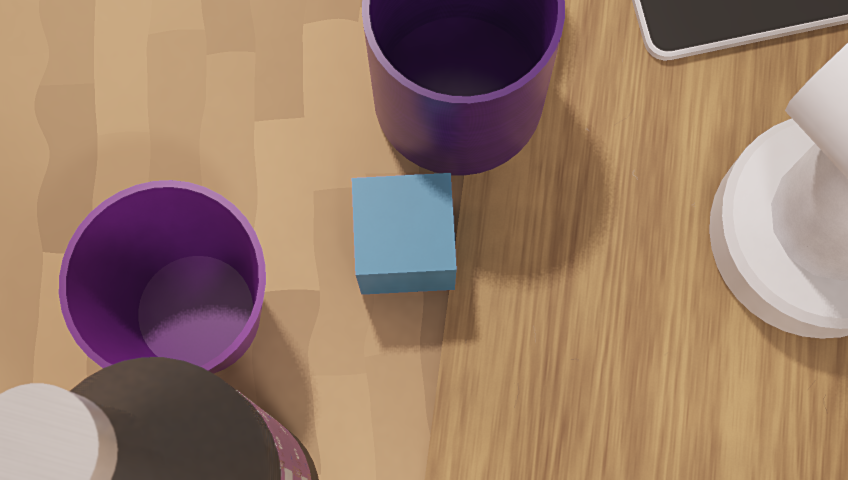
Which is further off, point (841, 115) or the cup at (164, 277)?
Answer: cup at (164, 277)
What is the distance between point (731, 183) and the cup at (164, 277), measured point to point, in millimeters?
Answer: 272
I need to know: is the block at (404, 233) over 930 millimeters from the camera?
Answer: no
Can you tell how far point (543, 196) is from the camera, in millimeters?
Answer: 600
Depth reading at point (127, 318), in millimeters?
Answer: 572
What's the distance from my viewpoint to point (731, 183), in millimeters?
Answer: 566
